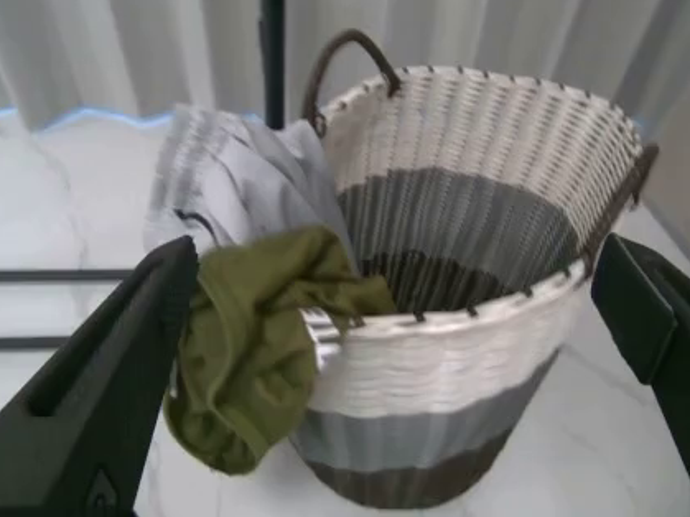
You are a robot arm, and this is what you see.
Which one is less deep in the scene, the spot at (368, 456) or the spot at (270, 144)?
Should be the spot at (270, 144).
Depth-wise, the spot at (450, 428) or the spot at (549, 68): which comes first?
The nearer one is the spot at (450, 428).
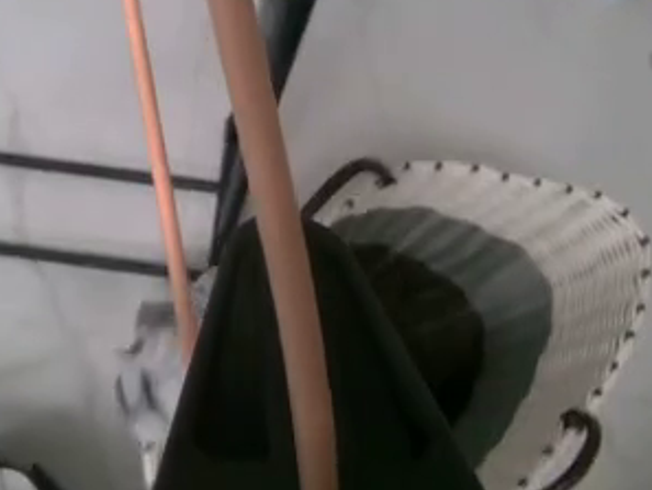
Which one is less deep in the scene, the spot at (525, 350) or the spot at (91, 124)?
Should be the spot at (525, 350).
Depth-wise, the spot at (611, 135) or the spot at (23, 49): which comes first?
The nearer one is the spot at (23, 49).
